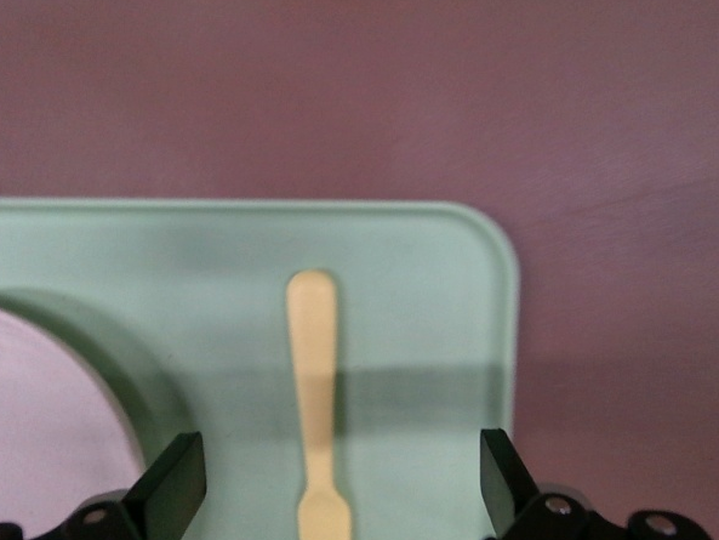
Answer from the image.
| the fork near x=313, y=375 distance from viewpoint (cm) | 22.1 |
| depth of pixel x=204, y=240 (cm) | 22.2 |
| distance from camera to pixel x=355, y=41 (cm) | 20.8 |
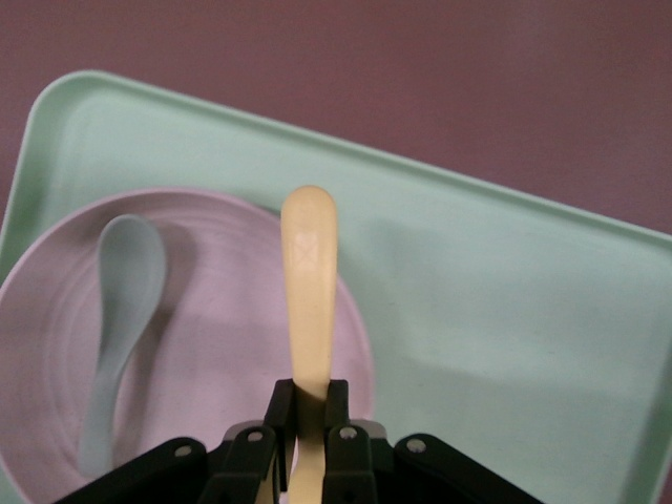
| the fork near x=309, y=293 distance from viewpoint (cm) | 13.5 |
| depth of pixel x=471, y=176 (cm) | 22.1 |
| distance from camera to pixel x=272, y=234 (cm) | 20.7 |
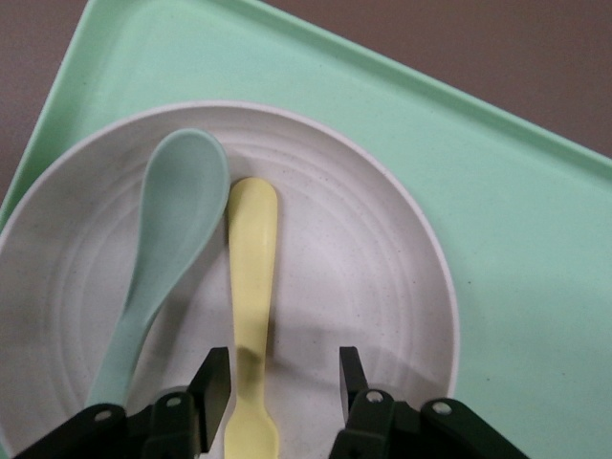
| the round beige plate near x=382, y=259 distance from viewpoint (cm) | 17.1 |
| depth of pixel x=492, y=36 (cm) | 17.7 |
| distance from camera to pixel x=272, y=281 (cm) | 16.6 |
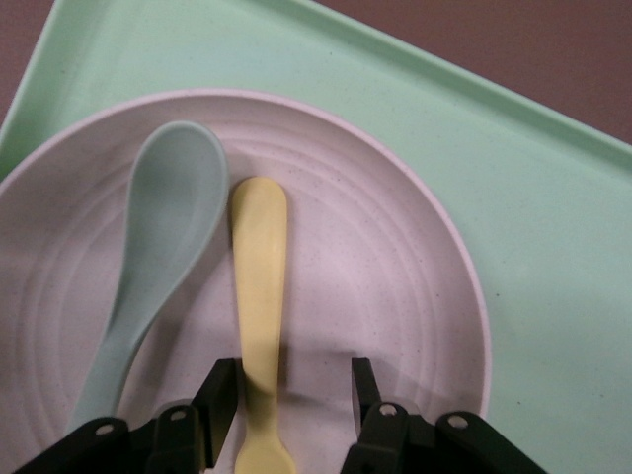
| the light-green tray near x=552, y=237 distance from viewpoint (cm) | 16.5 |
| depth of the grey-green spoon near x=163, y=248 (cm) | 14.1 |
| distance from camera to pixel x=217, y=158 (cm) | 13.3 |
